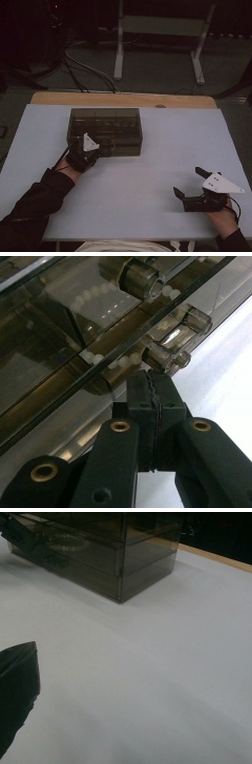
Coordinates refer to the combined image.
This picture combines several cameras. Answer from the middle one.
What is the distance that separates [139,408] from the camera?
75mm

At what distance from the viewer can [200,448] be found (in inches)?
2.40

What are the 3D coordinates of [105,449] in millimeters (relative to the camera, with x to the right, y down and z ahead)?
(-5, 18, 61)

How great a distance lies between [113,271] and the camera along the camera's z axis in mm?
71

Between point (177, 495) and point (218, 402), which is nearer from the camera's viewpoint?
point (177, 495)

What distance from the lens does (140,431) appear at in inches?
2.96

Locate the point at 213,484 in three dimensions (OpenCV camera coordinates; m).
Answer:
(0.020, 0.023, 0.052)

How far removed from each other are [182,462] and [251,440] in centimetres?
7.6

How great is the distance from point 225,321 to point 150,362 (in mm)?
98

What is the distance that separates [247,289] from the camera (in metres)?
0.160

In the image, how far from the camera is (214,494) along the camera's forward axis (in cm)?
5.1

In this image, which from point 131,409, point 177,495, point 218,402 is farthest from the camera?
point 218,402

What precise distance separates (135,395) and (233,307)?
0.404ft

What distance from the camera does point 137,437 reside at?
6.5 centimetres

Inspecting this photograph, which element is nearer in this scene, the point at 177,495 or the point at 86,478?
the point at 86,478

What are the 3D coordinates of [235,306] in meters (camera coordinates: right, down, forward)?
(0.079, -0.054, 0.165)

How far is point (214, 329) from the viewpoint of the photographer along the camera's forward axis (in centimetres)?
16.3

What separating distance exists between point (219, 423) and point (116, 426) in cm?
8.5

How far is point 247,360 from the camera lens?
150mm

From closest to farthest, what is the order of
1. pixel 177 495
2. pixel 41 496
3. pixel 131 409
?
pixel 41 496 → pixel 131 409 → pixel 177 495

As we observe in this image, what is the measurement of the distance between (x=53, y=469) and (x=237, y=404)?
11.6 cm

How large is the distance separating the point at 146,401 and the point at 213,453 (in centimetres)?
2.7

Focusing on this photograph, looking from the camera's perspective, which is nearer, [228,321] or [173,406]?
[173,406]
